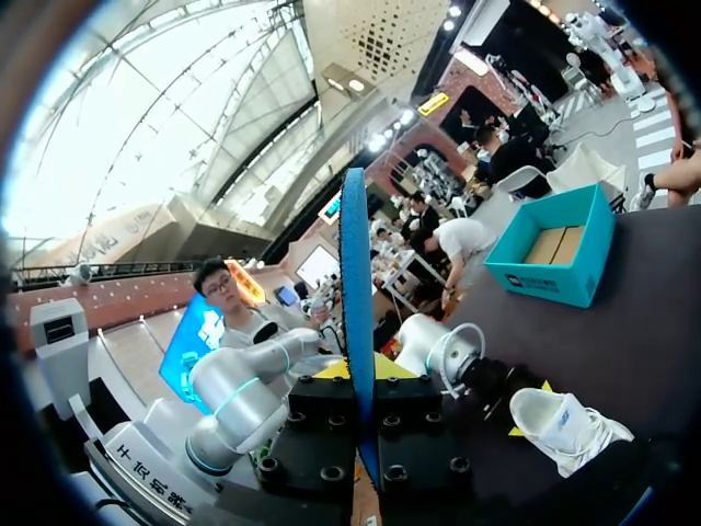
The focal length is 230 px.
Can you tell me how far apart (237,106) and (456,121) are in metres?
5.08

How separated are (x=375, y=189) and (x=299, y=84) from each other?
388.7 centimetres

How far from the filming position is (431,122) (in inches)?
194.58

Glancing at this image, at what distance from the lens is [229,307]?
88.1 centimetres

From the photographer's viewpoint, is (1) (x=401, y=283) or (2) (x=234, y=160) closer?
(1) (x=401, y=283)

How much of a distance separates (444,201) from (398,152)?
2.54m

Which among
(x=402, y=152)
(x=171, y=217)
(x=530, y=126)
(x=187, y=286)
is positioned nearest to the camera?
(x=530, y=126)

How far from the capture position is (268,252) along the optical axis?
758.1 centimetres

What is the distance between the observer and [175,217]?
387.2 cm

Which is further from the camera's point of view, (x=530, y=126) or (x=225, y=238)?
(x=225, y=238)

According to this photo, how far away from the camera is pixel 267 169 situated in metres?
5.76

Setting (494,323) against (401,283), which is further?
(401,283)

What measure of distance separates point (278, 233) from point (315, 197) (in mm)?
1812

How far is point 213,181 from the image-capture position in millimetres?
4479

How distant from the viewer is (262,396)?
0.33 metres

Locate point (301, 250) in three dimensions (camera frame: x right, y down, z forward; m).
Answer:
(-2.147, -0.639, 7.464)

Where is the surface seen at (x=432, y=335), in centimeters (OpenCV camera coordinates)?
(14.6, 14.7, 48.5)

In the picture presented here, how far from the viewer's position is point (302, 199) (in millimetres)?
7626

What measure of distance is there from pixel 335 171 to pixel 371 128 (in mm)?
2036

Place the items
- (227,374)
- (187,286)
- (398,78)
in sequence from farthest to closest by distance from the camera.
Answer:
(398,78)
(187,286)
(227,374)

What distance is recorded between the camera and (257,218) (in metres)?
6.78

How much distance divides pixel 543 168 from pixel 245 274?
18.240 feet

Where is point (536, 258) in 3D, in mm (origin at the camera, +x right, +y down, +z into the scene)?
(584, -40, 638)
